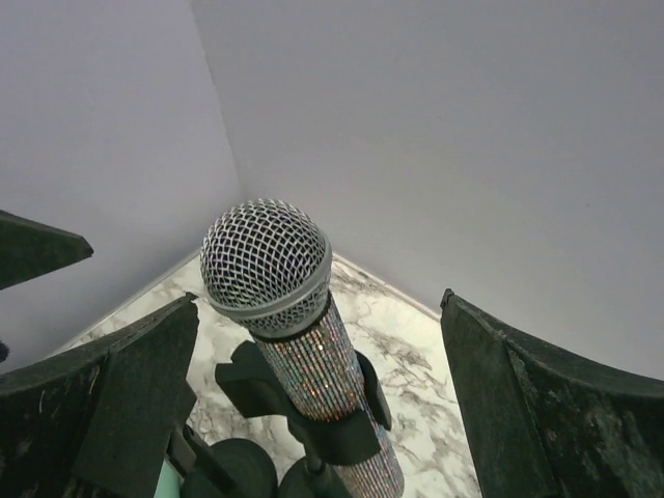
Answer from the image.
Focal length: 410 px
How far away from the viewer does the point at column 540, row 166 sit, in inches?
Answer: ~15.3in
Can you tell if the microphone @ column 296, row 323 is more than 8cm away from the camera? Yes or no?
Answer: Yes
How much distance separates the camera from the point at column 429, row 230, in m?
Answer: ~0.545m
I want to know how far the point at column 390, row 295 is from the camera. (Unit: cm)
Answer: ~65.6cm
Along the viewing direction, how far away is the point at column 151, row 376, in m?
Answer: ~0.111m
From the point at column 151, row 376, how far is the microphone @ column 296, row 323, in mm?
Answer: ~56mm
